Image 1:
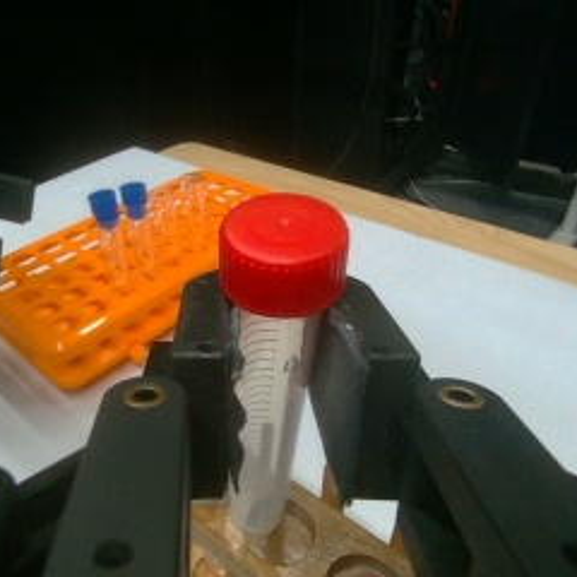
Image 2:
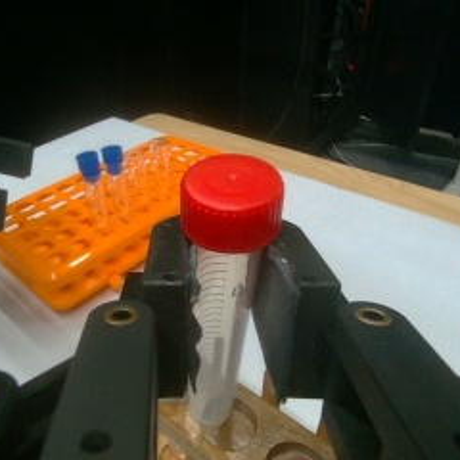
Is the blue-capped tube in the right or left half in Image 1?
left
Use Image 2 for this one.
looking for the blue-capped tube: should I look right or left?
left
